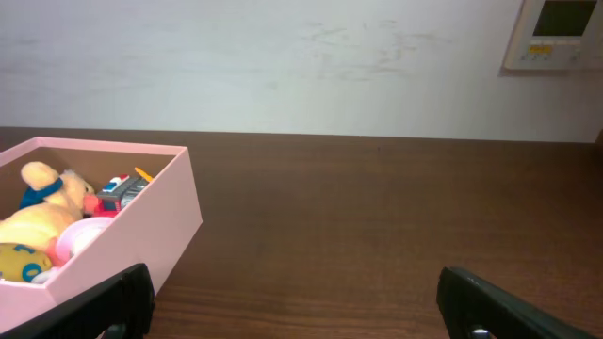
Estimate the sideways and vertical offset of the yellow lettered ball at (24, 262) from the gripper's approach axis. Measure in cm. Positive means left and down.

[22.2, 9.9]

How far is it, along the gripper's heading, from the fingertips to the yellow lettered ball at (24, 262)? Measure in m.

0.117

